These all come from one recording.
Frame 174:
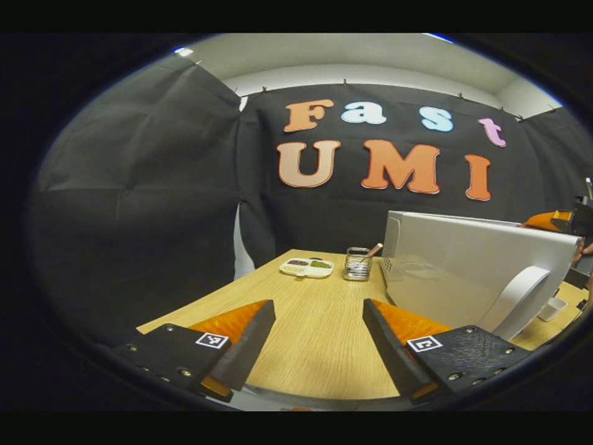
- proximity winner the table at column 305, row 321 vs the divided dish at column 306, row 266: The table
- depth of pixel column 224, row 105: 97 centimeters
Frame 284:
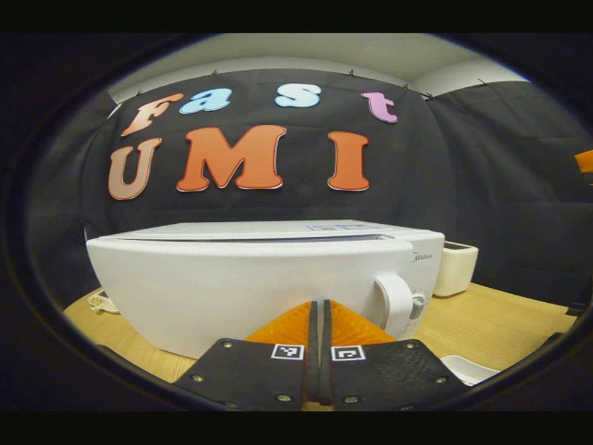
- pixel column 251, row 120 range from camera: 68 centimeters
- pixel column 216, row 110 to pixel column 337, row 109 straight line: 53 centimeters
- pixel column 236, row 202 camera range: 67 centimeters
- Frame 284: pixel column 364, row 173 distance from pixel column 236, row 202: 51 centimeters
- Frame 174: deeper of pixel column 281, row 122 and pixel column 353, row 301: Pixel column 281, row 122
